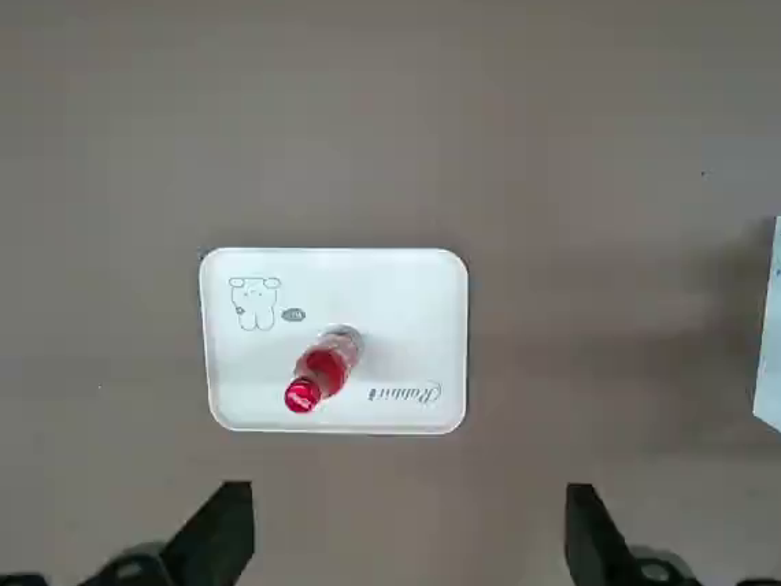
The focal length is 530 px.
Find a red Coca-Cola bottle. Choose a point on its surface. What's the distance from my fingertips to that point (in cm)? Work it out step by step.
Where the fingertips would meet: pixel (412, 492), depth ~ 15.6 cm
Red Coca-Cola bottle: pixel (324, 366), depth ~ 49.4 cm
Forward = object depth - fingertip depth = 49.4 - 15.6 = 33.8 cm
Right of the fingertips ~ -10.0 cm
Down from the fingertips ~ -0.7 cm
Total distance = sqrt(forward**2 + right**2 + down**2) = sqrt(33.8**2 + (-10.0)**2 + (-0.7)**2) = 35.3 cm
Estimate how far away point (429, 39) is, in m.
0.56
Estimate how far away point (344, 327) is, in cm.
61.9
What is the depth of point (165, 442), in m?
0.65
